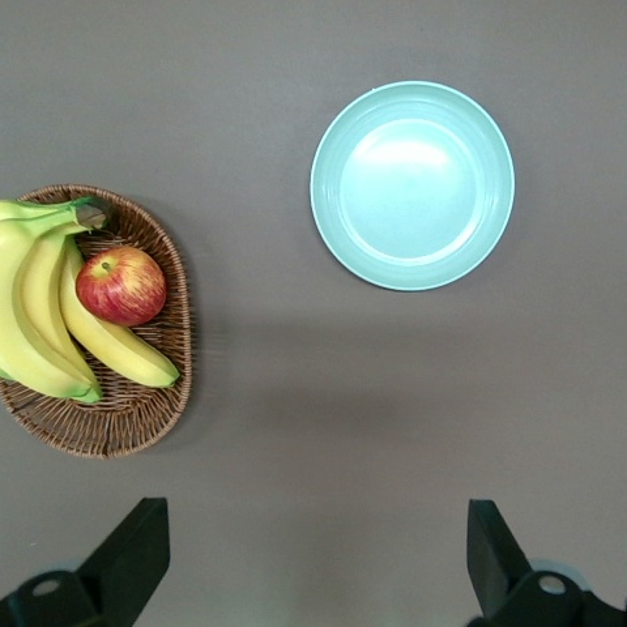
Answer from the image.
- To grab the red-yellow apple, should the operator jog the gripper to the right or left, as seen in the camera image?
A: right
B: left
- B: left
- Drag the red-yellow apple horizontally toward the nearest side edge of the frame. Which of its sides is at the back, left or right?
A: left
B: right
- B: right
